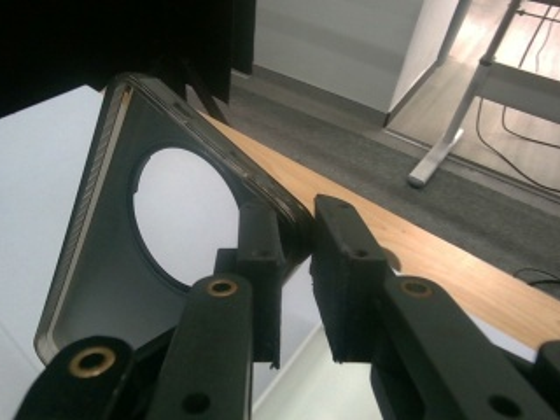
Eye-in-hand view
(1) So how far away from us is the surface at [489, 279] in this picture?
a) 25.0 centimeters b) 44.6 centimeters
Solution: b) 44.6 centimeters
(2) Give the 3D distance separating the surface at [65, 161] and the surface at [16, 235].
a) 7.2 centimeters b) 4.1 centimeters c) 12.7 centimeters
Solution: c) 12.7 centimeters
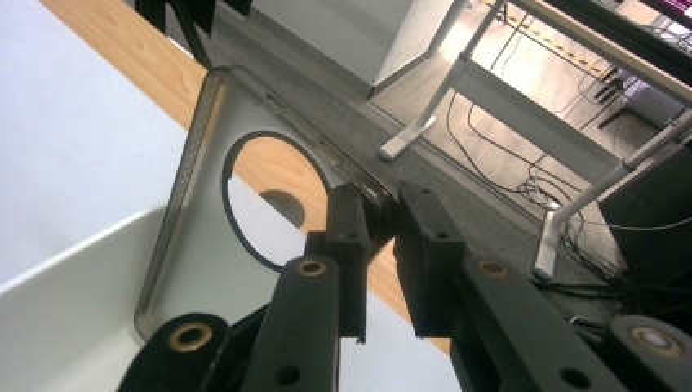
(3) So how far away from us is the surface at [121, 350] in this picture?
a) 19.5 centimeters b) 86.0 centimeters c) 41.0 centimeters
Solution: a) 19.5 centimeters
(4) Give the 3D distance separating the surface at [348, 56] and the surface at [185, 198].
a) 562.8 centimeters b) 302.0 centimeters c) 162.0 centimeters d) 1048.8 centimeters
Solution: c) 162.0 centimeters
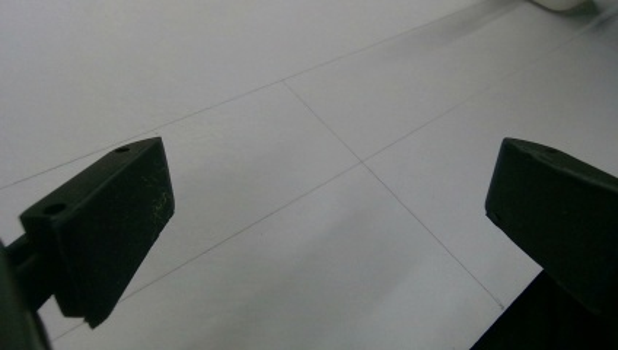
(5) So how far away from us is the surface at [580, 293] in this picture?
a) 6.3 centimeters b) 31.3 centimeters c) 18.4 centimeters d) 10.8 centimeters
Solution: a) 6.3 centimeters
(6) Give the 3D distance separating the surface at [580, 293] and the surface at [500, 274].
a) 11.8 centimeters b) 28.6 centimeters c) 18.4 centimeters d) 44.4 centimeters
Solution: a) 11.8 centimeters
